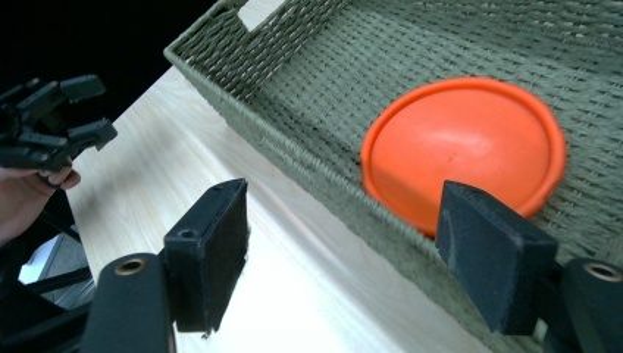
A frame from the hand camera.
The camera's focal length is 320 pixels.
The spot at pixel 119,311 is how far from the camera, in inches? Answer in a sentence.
Seen from the camera, the spot at pixel 119,311 lies at a depth of 2.1 inches.
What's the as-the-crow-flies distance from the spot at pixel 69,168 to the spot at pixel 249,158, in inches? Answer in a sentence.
The distance from the spot at pixel 69,168 to the spot at pixel 249,158 is 9.3 inches.
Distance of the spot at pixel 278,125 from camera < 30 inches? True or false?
true
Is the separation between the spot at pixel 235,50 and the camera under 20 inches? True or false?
true
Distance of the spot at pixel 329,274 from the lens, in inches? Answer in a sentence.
The spot at pixel 329,274 appears at a camera distance of 10.7 inches.
